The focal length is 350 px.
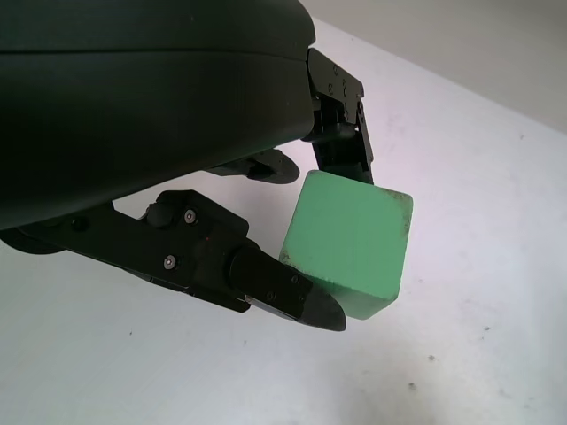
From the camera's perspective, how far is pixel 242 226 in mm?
98

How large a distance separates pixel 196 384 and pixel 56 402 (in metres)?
0.053

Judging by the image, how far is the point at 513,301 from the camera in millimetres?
247

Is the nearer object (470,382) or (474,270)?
(470,382)

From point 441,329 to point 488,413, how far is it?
4.6cm

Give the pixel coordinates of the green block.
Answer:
(350, 244)

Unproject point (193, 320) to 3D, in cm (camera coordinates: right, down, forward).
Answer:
(-4.4, 5.5, 17.1)

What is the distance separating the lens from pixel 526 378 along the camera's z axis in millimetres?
203

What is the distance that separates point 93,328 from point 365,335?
0.452 ft

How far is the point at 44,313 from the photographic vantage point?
154 millimetres

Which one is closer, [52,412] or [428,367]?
[52,412]

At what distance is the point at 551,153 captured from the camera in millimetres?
433

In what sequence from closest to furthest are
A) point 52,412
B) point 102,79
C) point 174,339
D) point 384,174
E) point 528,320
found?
point 102,79 → point 52,412 → point 174,339 → point 528,320 → point 384,174

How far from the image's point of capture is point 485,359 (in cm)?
20.5

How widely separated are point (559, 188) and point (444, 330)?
288mm

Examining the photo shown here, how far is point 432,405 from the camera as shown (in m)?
0.177

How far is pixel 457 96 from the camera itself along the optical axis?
452 mm

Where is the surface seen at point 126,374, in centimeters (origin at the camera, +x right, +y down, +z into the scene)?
(-6.7, 7.0, 14.7)
